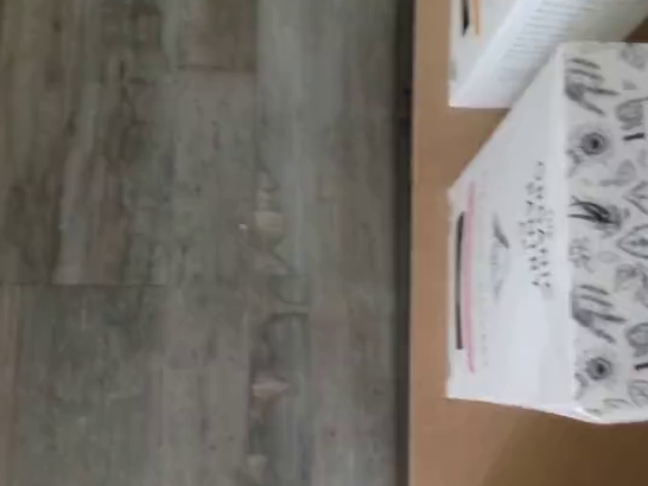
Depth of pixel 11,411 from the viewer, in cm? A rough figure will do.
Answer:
I'd estimate 44 centimeters.
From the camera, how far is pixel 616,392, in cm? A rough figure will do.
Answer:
Approximately 21 centimeters.
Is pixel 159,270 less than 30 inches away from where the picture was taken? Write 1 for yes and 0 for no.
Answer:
1
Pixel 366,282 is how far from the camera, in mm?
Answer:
473 millimeters from the camera.
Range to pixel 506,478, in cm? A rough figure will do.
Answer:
It's about 38 centimeters away.
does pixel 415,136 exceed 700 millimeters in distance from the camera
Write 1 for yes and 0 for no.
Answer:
0
